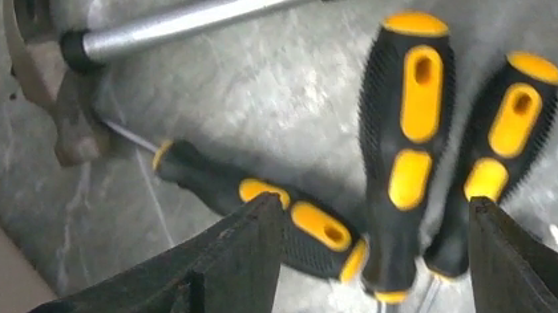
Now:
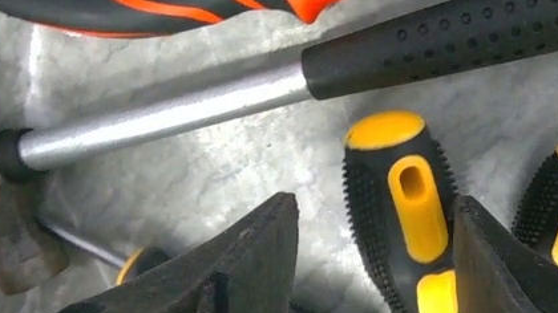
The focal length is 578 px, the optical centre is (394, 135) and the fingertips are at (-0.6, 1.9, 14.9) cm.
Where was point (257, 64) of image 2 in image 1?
out of view
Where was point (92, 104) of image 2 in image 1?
[142, 13]
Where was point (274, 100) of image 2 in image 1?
[288, 1]
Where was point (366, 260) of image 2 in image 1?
[357, 136]
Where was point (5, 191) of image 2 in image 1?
[70, 79]
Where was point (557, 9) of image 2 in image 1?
out of view
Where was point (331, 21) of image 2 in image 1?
out of view
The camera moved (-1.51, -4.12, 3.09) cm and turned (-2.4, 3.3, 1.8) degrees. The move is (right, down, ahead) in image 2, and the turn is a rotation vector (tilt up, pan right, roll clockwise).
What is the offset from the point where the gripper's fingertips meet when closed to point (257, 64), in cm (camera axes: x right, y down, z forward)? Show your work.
In image 1: out of view, so can't triangulate
Depth ≈ 16.3 cm
Right of the camera = (x − centre x) × depth / focal length = (257 − 394) × 16.3 / 578 = -3.9 cm
Down from the camera = (y − centre y) × depth / focal length = (64 − 135) × 16.3 / 578 = -2.0 cm
From the fingertips = (right, down, depth) − fingertips = (-3.9, -2.0, 16.3) − (-0.6, 1.9, 14.9) = (-3.3, -3.9, 1.4) cm
If I closed now, would that point be between the fingertips? no
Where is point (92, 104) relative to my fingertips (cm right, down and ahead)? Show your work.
In image 1: (142, 13)
Lens distortion: small
Corrected for the turn = (142, 13) rotated by (2.4, -3.3, -1.8) degrees = (94, -7)
Disparity in y = -7 − 104 = -111 px
Pixels from centre = -7 − 135 = -142 px
Depth = (focal length × move down − pixels from centre × move ahead) / disparity = (578 × (-4.12) − (-142) × 3.09) / (-111) = (-2381.36 − (-438.78)) / (-111) = -1942.58 / (-111) = 17.5 cm
Right of the camera = (x − centre x) × depth / focal length = (92 − 394) × 17.5 / 578 = -9.1 cm
Down from the camera = (y − centre y) × depth / focal length = (104 − 135) × 17.5 / 578 = -0.9 cm
From the fingertips = (right, down, depth) − fingertips = (-9.1, -0.9, 17.5) − (-0.6, 1.9, 14.9) = (-8.5, -2.8, 2.6) cm
If I closed now, would that point be between the fingertips? no
